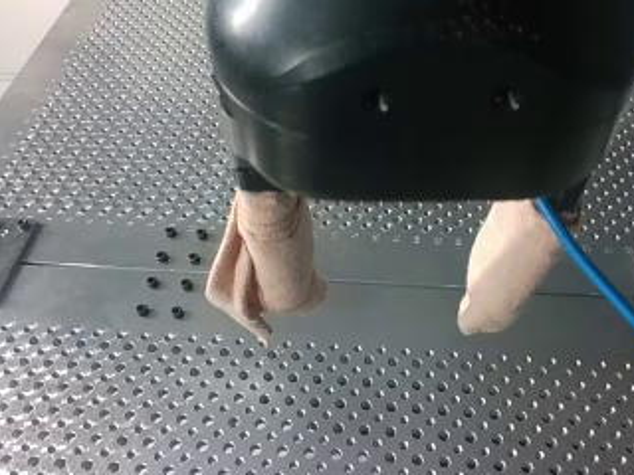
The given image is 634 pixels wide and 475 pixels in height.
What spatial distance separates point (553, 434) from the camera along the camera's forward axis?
0.44 m

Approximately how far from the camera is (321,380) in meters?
0.48

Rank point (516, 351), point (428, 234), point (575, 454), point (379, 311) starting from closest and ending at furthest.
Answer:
point (575, 454) < point (516, 351) < point (379, 311) < point (428, 234)

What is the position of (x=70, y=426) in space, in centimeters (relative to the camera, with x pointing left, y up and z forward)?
(18.6, -14.4, 46.8)

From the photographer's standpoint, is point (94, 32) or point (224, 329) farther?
point (94, 32)

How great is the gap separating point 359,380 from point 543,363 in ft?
0.50

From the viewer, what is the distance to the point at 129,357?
19.84 inches

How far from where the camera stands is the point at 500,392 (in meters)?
0.46

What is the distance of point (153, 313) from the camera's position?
0.53 meters

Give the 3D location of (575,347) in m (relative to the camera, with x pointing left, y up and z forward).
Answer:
(-0.216, -0.092, 0.488)

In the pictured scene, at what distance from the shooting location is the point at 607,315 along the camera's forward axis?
1.658ft

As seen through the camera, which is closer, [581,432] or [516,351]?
[581,432]

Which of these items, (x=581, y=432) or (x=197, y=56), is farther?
(x=197, y=56)

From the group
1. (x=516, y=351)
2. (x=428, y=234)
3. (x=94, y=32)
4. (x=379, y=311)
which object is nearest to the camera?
(x=516, y=351)

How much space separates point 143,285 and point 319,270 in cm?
15.8

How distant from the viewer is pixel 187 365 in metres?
0.50

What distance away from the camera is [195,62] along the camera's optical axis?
78.1 cm

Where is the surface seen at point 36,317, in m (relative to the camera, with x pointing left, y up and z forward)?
(0.239, -0.069, 0.535)

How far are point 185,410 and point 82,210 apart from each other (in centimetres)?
25.3

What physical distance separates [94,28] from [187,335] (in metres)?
0.52

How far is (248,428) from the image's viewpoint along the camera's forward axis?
45.7cm

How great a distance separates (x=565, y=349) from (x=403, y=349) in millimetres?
135

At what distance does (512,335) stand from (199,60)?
1.715ft
